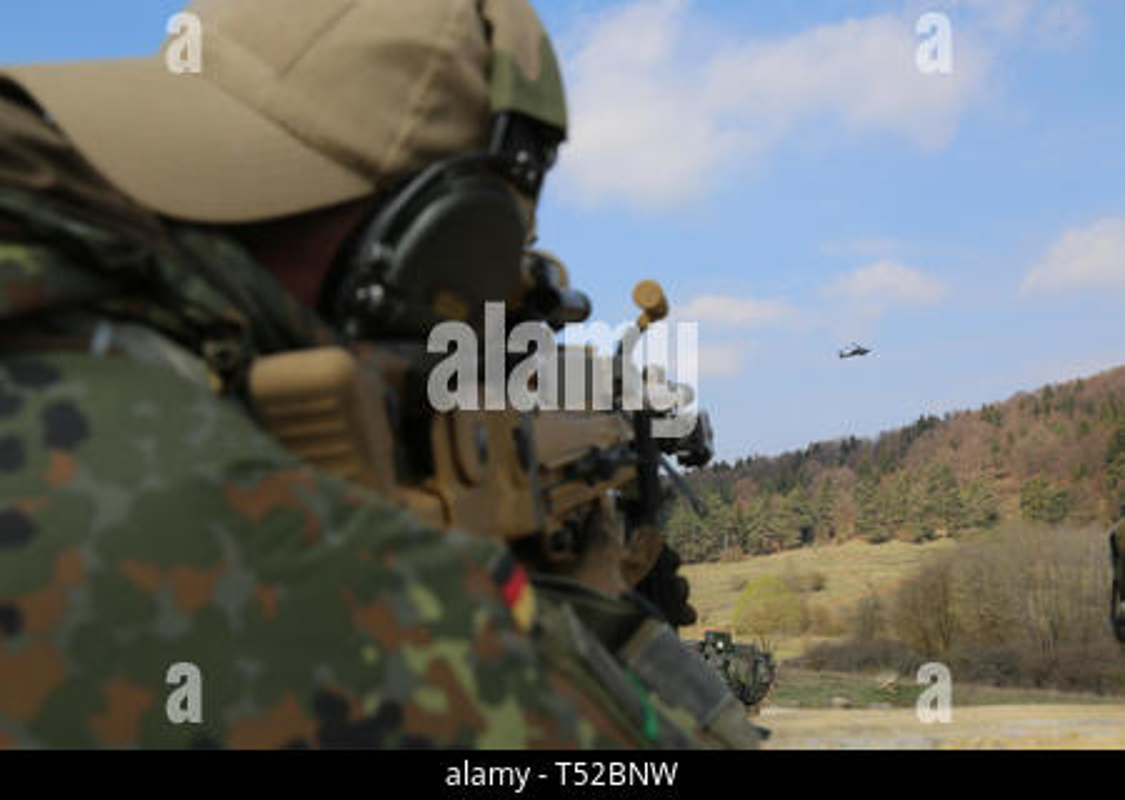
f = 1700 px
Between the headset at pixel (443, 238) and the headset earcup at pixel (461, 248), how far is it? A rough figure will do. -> My estimate is 27 mm.
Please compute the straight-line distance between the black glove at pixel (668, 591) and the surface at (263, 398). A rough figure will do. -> My estimate is 1034 mm.
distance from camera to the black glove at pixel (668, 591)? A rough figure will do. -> Depth: 1977 mm.
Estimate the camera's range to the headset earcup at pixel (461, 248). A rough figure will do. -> The depth is 1213 mm.
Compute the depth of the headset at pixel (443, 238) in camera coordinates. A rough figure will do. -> I'd estimate 1188 mm.
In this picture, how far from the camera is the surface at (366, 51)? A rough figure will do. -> Maybe 1177 mm.
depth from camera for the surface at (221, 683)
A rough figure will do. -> It's roughly 912 mm from the lens.
